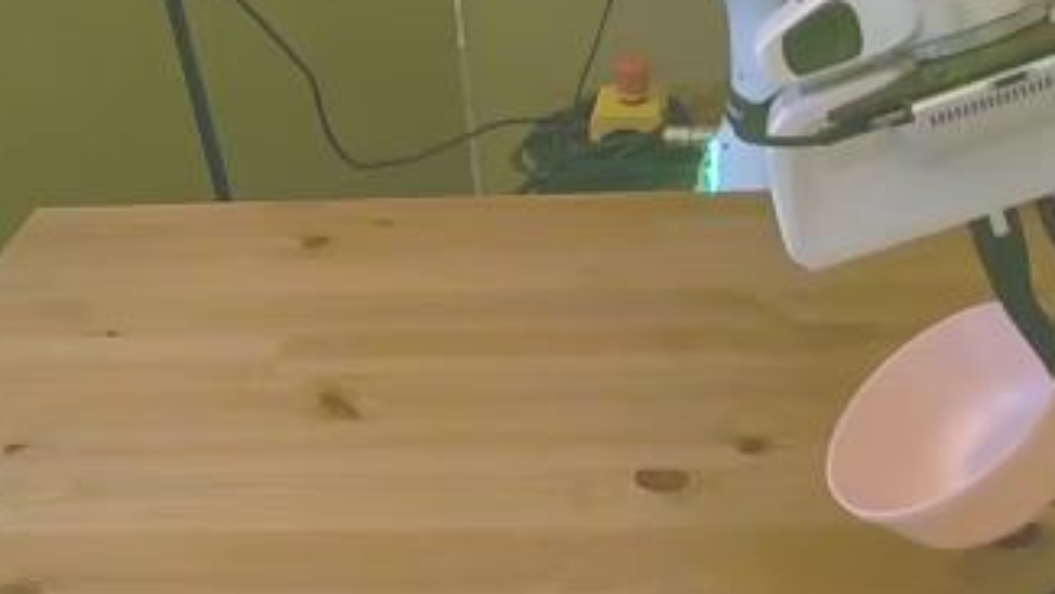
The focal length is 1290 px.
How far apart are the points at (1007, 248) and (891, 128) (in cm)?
7.2
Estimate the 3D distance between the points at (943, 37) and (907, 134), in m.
0.050
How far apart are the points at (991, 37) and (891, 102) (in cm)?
4.6
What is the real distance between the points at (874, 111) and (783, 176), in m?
0.044
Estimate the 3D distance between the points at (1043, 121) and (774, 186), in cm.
10.9
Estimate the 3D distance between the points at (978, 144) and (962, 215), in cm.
3.0
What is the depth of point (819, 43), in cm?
49.5
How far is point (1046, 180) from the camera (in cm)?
51.6
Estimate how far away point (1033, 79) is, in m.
0.507
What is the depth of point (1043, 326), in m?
0.542
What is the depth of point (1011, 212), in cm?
52.8
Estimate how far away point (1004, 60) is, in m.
0.491
